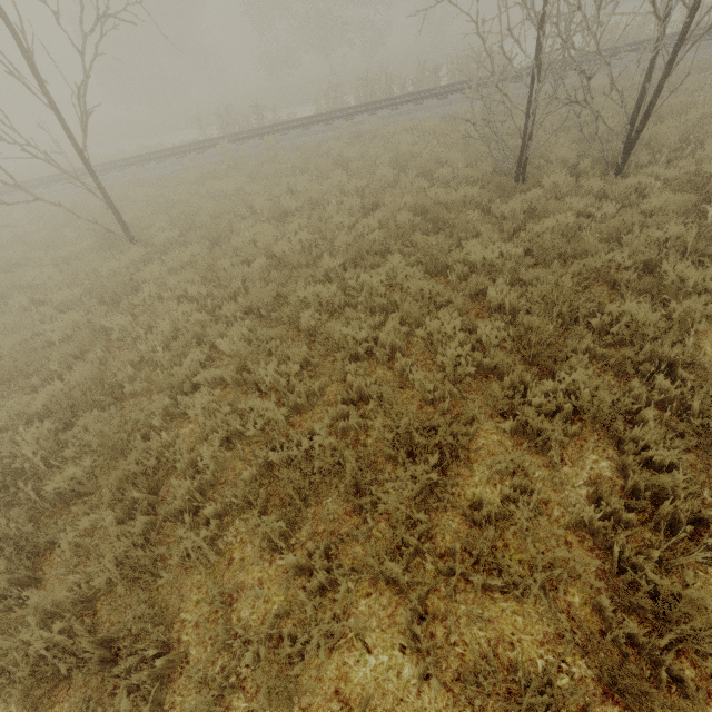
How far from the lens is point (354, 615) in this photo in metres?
3.00

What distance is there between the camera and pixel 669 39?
1503 cm

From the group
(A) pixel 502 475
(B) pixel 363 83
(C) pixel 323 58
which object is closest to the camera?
(A) pixel 502 475

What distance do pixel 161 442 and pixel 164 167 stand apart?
16.3m

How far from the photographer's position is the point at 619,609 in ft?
8.92

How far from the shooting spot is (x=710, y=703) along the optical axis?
7.55 feet

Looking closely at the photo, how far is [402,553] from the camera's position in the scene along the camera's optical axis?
3.28 m

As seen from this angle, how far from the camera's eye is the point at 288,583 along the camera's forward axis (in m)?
3.15

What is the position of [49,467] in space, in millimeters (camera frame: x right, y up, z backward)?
(-4002, -1460, -4648)

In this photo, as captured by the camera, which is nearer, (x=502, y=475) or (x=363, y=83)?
(x=502, y=475)

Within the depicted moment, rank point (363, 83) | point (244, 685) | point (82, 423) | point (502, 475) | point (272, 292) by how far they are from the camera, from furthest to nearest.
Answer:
point (363, 83) > point (272, 292) > point (82, 423) > point (502, 475) > point (244, 685)

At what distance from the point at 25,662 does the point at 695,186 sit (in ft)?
35.6

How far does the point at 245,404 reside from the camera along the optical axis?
4.78m

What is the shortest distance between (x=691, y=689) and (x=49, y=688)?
4466 mm

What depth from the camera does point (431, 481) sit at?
325 centimetres

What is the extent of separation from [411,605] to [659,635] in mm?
1789

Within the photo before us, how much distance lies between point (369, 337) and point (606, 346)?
10.0 ft

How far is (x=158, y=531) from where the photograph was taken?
3.84m

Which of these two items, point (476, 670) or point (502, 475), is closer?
point (476, 670)

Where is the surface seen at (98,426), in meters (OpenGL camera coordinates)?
(-3.13, -0.86, -4.33)

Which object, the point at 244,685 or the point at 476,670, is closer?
the point at 476,670
